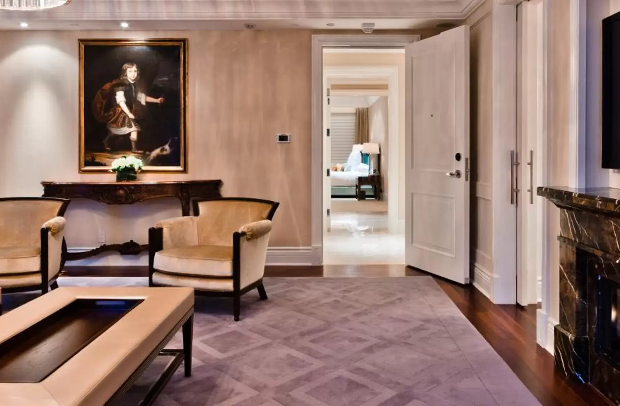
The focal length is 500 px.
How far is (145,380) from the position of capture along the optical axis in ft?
8.59

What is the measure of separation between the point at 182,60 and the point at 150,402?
3885mm

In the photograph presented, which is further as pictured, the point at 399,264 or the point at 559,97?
the point at 399,264

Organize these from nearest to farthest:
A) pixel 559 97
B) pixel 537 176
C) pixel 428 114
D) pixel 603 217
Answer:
pixel 603 217, pixel 559 97, pixel 537 176, pixel 428 114

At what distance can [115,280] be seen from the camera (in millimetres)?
4631

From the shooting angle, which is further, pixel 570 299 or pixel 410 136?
pixel 410 136

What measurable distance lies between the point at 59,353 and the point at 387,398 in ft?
4.78

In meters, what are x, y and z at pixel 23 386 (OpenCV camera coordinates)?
(-0.85, 0.54, 1.51)

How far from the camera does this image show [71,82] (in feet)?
17.0

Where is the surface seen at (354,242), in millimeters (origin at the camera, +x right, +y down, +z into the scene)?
(574, 502, 6654)

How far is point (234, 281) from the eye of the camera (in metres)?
3.55

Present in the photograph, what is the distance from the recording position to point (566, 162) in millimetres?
2823

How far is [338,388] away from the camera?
2.54m

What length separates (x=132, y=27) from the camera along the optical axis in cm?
508

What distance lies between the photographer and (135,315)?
7.38 feet

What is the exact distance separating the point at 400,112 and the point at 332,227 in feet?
6.82

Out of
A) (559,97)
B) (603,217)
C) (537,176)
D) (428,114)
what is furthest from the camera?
(428,114)

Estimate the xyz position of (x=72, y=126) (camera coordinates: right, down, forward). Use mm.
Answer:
(-2518, -819, 5230)

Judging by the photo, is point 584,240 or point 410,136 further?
point 410,136

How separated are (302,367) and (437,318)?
4.11 feet

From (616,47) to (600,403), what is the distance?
1708 mm

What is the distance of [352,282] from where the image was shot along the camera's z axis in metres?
4.59

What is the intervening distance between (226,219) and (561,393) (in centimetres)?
275
